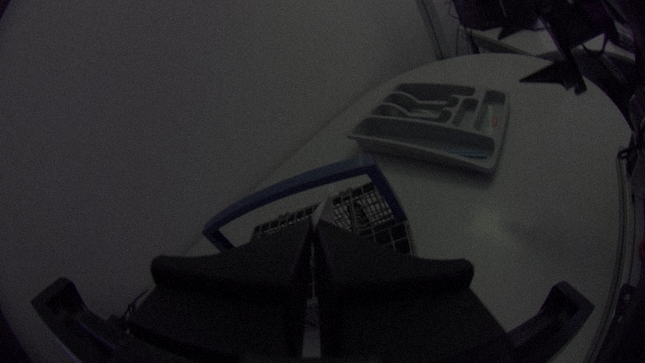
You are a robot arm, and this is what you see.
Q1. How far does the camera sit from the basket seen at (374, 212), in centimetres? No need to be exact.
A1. 26

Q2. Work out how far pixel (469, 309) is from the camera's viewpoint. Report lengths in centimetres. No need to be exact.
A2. 3

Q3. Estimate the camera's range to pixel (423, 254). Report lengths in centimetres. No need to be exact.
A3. 29

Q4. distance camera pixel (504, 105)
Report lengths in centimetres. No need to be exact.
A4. 37

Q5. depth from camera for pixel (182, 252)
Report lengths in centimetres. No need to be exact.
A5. 62

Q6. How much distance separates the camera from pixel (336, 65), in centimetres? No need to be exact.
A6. 79

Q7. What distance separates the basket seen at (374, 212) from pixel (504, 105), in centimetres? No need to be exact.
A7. 43

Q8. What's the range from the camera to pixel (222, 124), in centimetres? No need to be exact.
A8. 62

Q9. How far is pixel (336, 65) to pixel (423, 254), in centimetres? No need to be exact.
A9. 71

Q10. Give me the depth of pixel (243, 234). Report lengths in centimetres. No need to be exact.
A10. 55

